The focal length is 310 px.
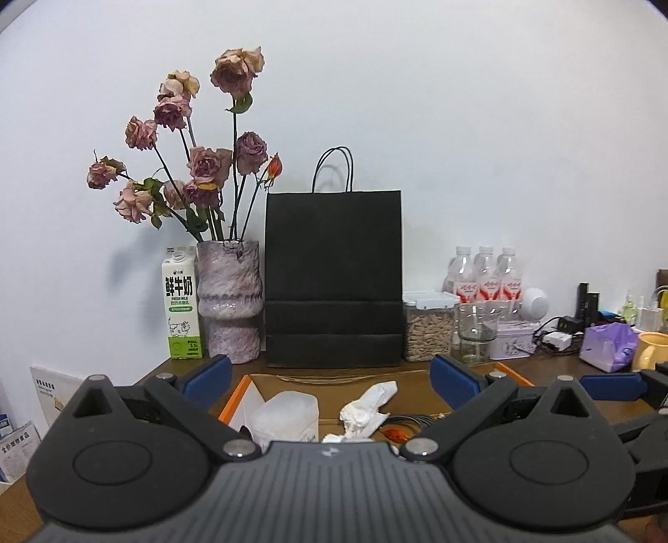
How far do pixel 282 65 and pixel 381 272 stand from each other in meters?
0.547

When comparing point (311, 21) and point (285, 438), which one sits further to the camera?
point (311, 21)

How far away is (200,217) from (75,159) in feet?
1.867

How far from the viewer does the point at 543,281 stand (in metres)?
0.669

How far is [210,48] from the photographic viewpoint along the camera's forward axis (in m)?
0.610

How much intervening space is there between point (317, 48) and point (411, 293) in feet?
2.077

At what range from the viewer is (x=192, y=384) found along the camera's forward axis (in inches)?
4.12

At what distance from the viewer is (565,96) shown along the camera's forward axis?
0.608 meters

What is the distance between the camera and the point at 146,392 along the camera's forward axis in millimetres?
79

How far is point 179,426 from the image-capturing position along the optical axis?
0.219 feet

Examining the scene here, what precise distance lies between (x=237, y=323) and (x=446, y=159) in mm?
573

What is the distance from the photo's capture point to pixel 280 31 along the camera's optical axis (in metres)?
0.606

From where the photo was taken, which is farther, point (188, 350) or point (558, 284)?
point (558, 284)

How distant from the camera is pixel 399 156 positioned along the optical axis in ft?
2.109

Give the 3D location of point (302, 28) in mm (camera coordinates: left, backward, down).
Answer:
(74, -605, -640)

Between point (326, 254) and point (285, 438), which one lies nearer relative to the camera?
point (285, 438)

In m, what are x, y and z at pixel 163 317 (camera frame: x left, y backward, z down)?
(0.415, -0.686, 0.095)

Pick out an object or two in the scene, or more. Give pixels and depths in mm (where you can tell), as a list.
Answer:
- seed jar (428, 326): 570 mm
- black paper bag (334, 276): 563 mm
- yellow mug (651, 351)
- open cardboard box (240, 397): 308 mm
- purple tissue pack (606, 347)
- milk carton (182, 305): 582 mm
